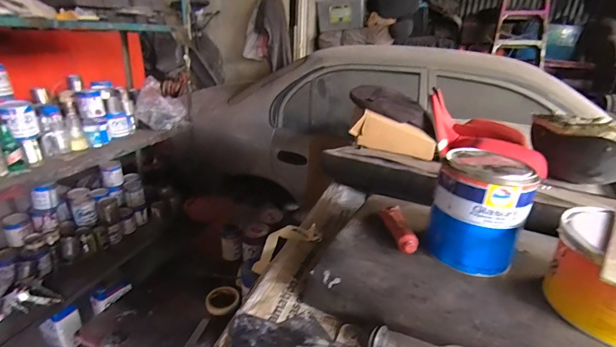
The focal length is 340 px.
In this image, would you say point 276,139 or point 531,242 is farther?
point 276,139

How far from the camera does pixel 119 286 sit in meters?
1.920

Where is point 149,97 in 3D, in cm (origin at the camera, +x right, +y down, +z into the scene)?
(-96.4, -46.0, 204.3)

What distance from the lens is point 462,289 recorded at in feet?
1.221

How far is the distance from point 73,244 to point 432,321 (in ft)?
6.923

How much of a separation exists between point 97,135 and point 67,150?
0.550 feet

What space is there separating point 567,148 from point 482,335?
0.759m

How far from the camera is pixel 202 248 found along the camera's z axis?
4.131ft

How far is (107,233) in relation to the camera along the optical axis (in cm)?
200.3

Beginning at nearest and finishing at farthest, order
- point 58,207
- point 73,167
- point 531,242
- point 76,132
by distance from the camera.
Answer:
point 531,242, point 73,167, point 76,132, point 58,207

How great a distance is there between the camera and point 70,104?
181.5cm

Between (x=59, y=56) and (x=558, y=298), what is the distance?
270.4 centimetres

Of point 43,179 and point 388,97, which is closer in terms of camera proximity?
point 388,97

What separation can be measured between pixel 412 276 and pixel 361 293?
0.211 feet

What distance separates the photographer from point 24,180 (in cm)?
134.6

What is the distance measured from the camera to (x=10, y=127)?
139.9 centimetres

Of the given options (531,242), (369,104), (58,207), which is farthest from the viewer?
(58,207)

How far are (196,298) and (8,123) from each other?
112.9 centimetres

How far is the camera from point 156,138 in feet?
6.598

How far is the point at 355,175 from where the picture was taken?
745 mm

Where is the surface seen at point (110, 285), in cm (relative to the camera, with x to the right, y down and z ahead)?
(-110.7, 62.9, 188.1)

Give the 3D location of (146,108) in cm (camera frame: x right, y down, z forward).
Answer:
(-98.2, -39.5, 204.1)

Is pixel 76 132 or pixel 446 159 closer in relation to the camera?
pixel 446 159
